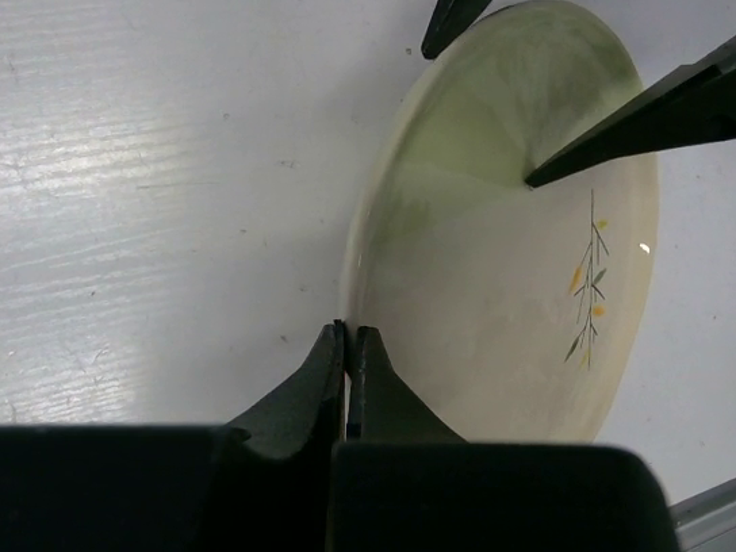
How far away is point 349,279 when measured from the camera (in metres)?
0.150

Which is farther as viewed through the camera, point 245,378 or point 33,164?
point 245,378

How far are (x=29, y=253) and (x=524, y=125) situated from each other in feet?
0.637

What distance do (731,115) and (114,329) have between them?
220 millimetres

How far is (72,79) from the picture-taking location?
20.4 centimetres

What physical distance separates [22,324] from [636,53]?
31.8 centimetres

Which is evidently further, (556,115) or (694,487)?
(694,487)

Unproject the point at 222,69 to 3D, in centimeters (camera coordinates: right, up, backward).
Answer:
(-6.0, 8.5, -21.9)

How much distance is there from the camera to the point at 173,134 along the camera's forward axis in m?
0.216

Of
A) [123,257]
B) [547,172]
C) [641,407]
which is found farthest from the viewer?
[641,407]

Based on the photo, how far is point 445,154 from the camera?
0.167m

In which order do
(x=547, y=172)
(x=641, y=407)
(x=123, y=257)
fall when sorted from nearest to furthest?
(x=547, y=172) → (x=123, y=257) → (x=641, y=407)

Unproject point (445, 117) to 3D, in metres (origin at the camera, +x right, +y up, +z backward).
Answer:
(0.025, 0.050, -0.166)

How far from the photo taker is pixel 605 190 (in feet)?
0.750

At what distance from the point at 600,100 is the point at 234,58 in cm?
15.1

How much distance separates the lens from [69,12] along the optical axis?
0.201 m

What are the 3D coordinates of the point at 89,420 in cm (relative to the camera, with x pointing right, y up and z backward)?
(-11.5, -5.9, -21.9)

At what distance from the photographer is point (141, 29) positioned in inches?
8.22

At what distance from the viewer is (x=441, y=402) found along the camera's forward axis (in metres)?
0.183

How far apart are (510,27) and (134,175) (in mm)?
153

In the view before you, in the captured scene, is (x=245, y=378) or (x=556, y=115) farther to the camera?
(x=245, y=378)

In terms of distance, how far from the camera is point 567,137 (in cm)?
20.5

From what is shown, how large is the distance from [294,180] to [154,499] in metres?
0.208
